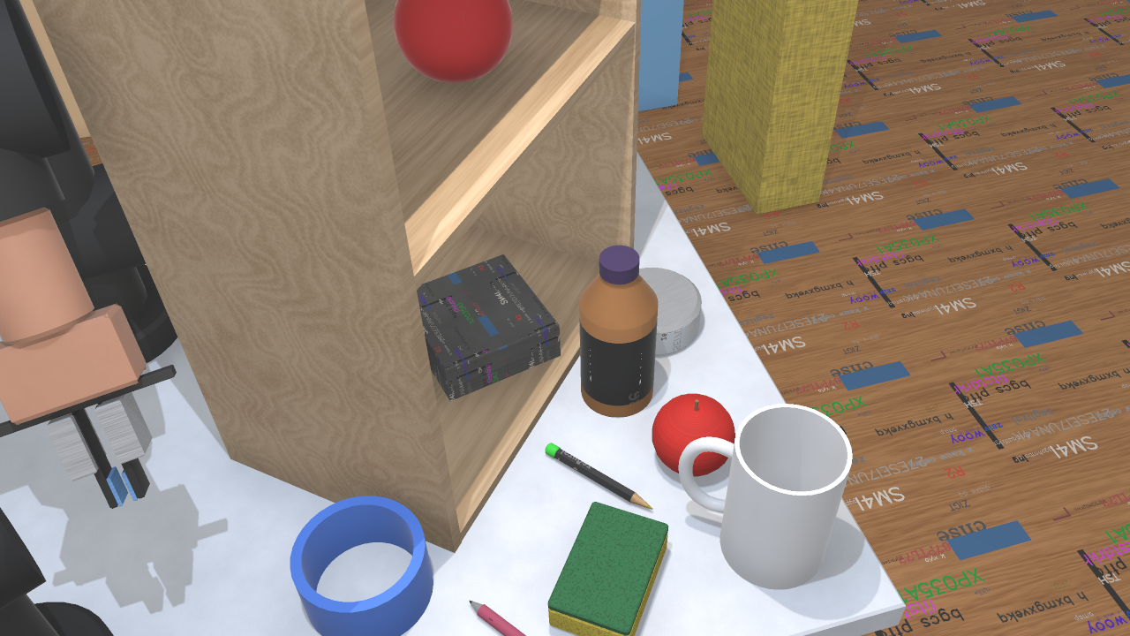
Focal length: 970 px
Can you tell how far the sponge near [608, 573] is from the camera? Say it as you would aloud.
Sixty-six centimetres
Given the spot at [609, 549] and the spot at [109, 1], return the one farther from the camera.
The spot at [609, 549]
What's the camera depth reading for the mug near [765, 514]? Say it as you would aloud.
Sixty-three centimetres
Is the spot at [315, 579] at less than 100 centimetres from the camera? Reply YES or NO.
YES
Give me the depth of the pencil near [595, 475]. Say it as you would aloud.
Seventy-five centimetres
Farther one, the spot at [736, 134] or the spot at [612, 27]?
The spot at [736, 134]
